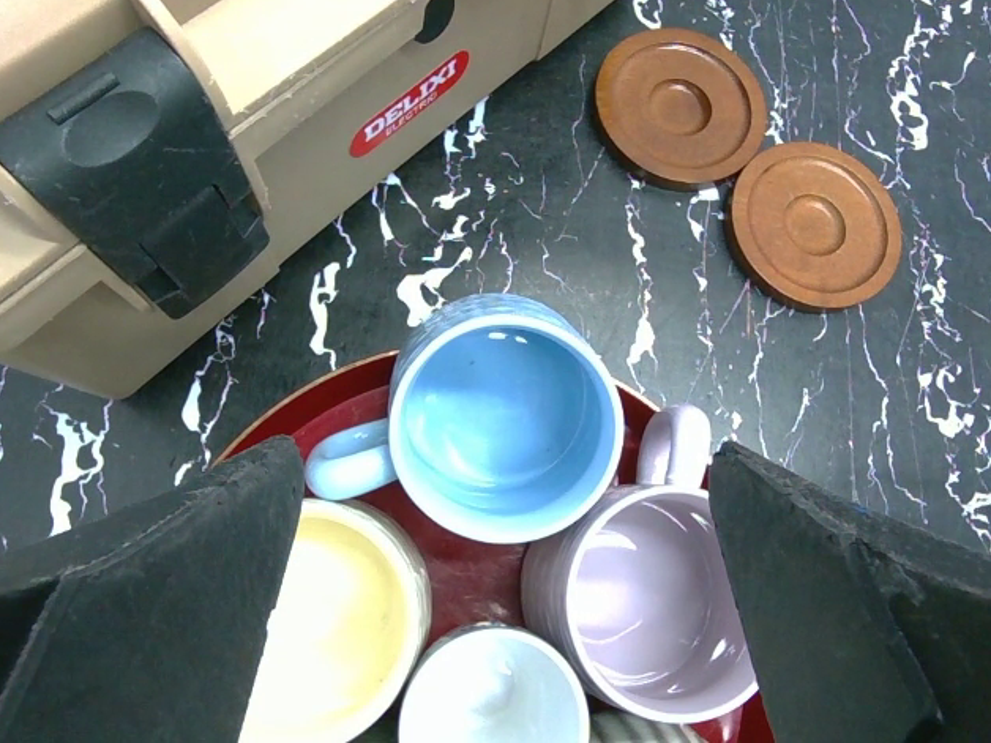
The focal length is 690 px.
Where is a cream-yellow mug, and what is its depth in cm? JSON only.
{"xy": [332, 617], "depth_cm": 26.0}
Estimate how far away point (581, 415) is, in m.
0.293
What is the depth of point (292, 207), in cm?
30.9
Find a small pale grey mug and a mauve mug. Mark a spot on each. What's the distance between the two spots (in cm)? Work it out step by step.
Small pale grey mug: pixel (497, 696), depth ≈ 25.3 cm
Mauve mug: pixel (647, 609), depth ≈ 32.8 cm
Offset across the image ≈ 7.1 cm
Depth offset = 32.8 − 25.3 = 7.5 cm
Distance = √(offset across the image² + depth offset²) = √(7.1² + 7.5²) = 10.3 cm
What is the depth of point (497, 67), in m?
0.378
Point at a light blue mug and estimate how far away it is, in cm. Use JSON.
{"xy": [497, 412], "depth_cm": 33.1}
